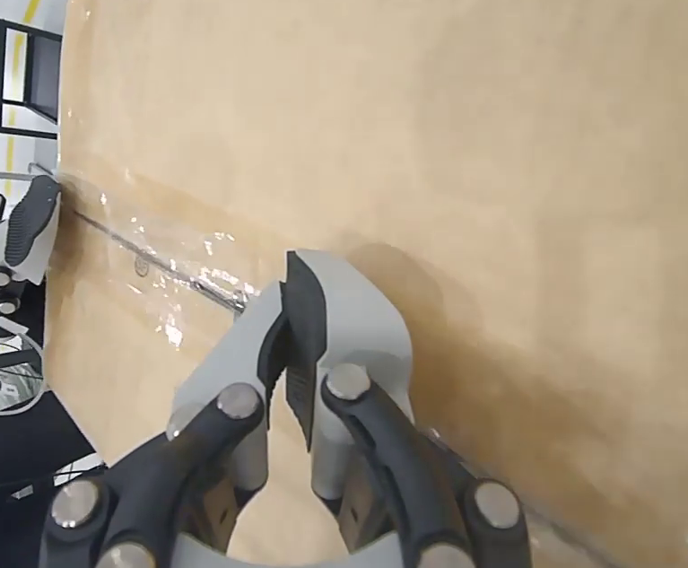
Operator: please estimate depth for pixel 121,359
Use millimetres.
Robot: 201 mm
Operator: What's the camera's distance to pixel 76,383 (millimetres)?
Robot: 230 mm
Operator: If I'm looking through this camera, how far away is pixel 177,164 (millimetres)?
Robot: 167 mm
